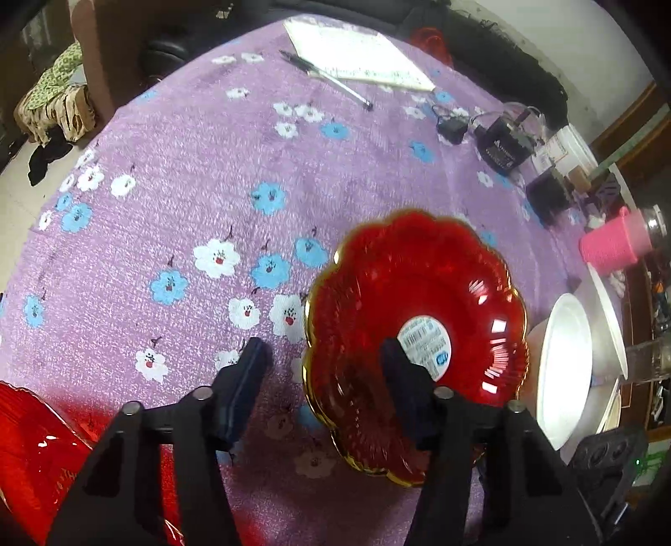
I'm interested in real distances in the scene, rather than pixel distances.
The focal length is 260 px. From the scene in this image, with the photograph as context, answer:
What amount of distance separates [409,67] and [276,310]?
0.371 m

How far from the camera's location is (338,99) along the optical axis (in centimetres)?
20.7

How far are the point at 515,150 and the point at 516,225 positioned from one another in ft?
0.290

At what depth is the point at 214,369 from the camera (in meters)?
0.118

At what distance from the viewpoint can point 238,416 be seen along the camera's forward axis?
0.247ft

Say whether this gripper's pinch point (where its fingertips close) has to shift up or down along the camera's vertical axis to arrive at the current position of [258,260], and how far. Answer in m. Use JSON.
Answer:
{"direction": "up", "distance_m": 0.043}

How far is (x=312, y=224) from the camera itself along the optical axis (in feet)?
0.510

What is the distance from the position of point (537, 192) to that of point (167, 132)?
0.395 m

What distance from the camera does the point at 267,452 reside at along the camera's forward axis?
0.109 m

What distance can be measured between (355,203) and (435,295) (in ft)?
0.259

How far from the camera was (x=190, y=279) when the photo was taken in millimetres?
129

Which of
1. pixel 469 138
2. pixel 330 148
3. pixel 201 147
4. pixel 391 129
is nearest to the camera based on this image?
pixel 201 147

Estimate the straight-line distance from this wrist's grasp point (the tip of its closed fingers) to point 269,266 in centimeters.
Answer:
5.0

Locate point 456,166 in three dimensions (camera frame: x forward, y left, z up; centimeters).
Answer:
(21.5, -13.3, 10.8)

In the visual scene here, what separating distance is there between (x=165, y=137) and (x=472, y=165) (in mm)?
290

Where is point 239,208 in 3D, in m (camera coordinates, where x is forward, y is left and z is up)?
(0.148, 0.050, 0.041)

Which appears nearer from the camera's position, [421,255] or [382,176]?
[421,255]

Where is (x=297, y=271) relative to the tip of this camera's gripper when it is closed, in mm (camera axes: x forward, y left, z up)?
(13, 14, 37)

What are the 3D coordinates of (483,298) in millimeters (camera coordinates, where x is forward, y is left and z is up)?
(143, -104, -15)

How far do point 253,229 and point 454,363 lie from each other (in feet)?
0.487

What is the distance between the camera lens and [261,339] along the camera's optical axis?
0.127 m

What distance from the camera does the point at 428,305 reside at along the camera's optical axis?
0.143m

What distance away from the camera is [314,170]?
0.557 ft

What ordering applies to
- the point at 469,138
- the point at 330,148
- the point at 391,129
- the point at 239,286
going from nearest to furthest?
the point at 239,286
the point at 330,148
the point at 391,129
the point at 469,138

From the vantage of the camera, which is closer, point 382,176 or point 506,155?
point 382,176

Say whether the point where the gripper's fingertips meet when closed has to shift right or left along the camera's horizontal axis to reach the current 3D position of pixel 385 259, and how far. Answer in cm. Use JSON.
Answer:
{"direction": "right", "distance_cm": 3.4}

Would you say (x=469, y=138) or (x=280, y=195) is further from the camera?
(x=469, y=138)
